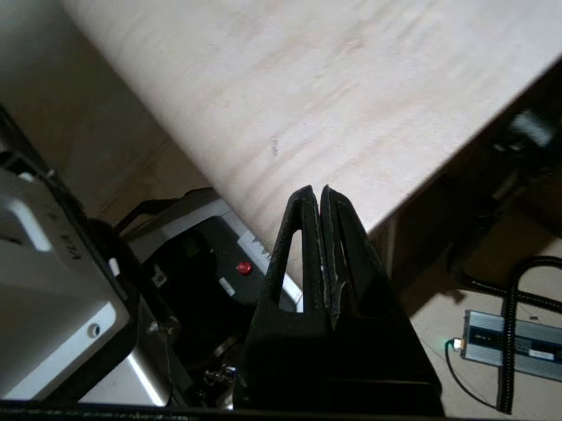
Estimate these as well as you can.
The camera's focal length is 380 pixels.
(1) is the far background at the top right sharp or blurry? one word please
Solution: blurry
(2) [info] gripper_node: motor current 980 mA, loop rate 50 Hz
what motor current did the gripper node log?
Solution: it logged a motor current of 980 mA.
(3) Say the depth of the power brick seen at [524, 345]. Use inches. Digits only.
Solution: 30.4
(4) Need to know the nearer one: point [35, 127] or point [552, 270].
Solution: point [552, 270]
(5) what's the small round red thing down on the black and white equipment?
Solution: it looks like a red button.
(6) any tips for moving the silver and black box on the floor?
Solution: check which cables are plugged into it first, and lift it by its case rather than pulling on the cords.
